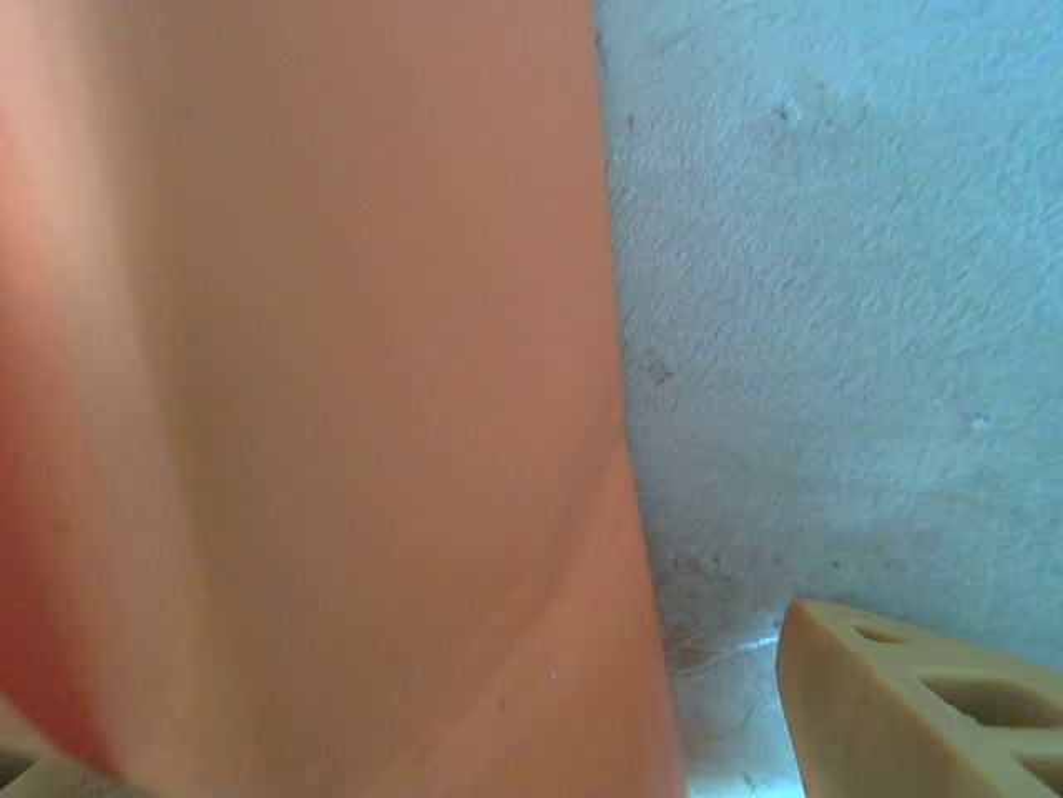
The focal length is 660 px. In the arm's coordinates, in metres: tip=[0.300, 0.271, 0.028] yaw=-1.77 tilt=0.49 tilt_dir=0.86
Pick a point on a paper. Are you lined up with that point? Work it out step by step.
Paper: at (333, 416)
Spot straight below the gripper: (537, 625)
Gap right in the image: about -0.028 m
Gap up in the image: about 0.030 m
Image right, in the arm's axes = (cos(yaw), sin(yaw)) = (cos(-1.77), sin(-1.77)) = (-0.198, -0.980)
Image up, in the arm's axes = (-sin(yaw), cos(yaw)) = (0.980, -0.198)
Move = gap right * image right + gap up * image up = -0.028 * (-0.198, -0.980) + 0.030 * (0.980, -0.198) = (0.035, 0.021) m
Target = tip + move = (0.300, 0.271) + (0.035, 0.021) = (0.335, 0.292) m
Length of the move = sqrt(0.035^2 + 0.021^2) = 0.041 m
Lined up (within 0.02 m)? 0.041 >= 0.02, so no
